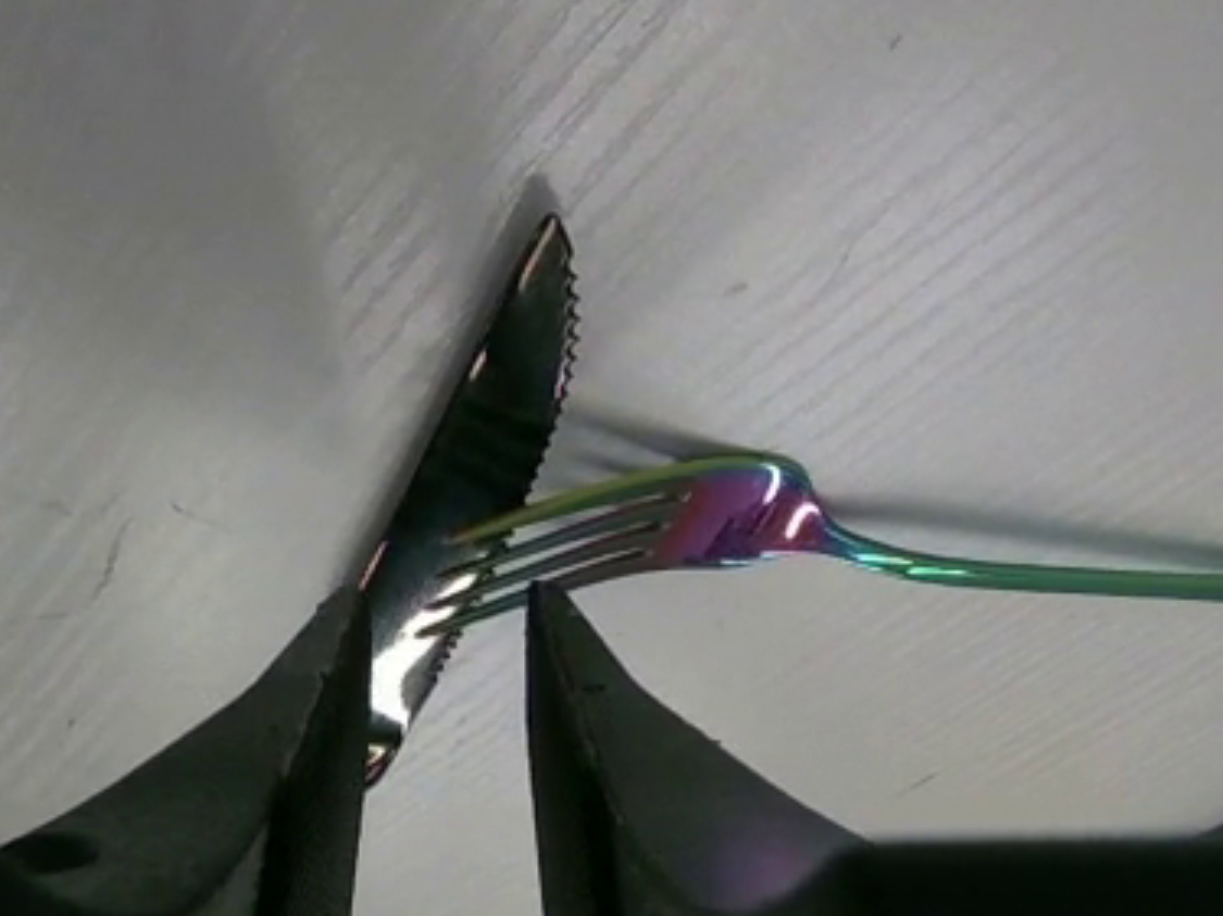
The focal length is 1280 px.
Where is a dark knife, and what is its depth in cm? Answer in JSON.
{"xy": [487, 451], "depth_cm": 16.1}
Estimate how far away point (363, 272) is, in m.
0.14
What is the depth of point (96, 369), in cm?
14.8
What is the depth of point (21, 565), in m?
0.17
